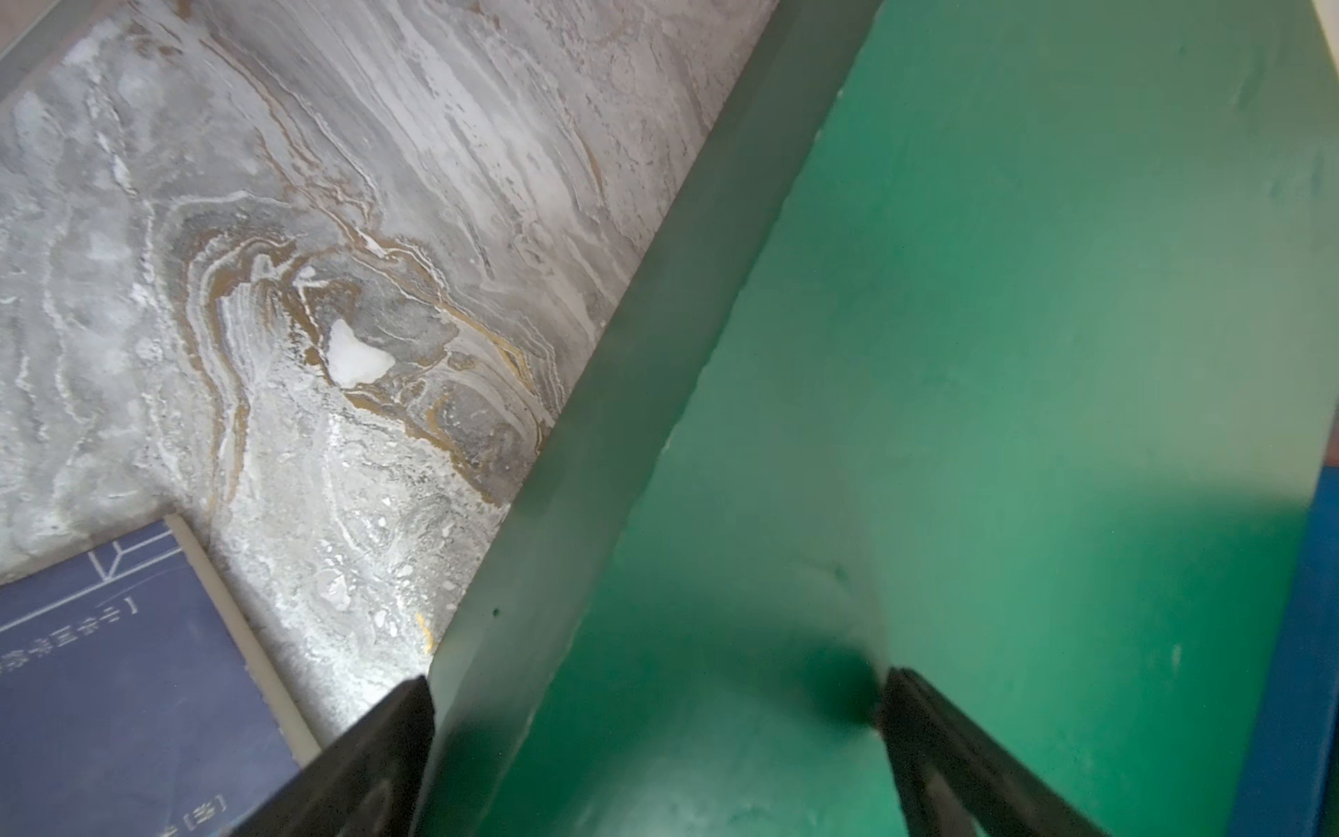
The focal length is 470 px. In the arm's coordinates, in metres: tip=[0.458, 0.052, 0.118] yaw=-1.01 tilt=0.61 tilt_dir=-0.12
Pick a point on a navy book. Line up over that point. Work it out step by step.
Navy book: at (155, 734)
Going straight down, the gripper lands at: (658, 693)
Offset right in the picture ~ -0.117 m
Offset up in the picture ~ -0.032 m
Picture right, in the arm's axes = (cos(yaw), sin(yaw)) = (cos(-1.01), sin(-1.01)) = (0.532, -0.847)
Picture up, in the arm's axes = (-sin(yaw), cos(yaw)) = (0.847, 0.532)
Move = offset right * picture right + offset up * picture up = -0.117 * (0.532, -0.847) + (-0.032) * (0.847, 0.532) = (-0.089, 0.082) m
Goal = tip + move = (0.458, 0.052) + (-0.089, 0.082) = (0.369, 0.134) m
Distance to move = sqrt((-0.089)**2 + 0.082**2) = 0.121 m
Lined up before moving (within 0.02 m)? 0.121 >= 0.02, so no
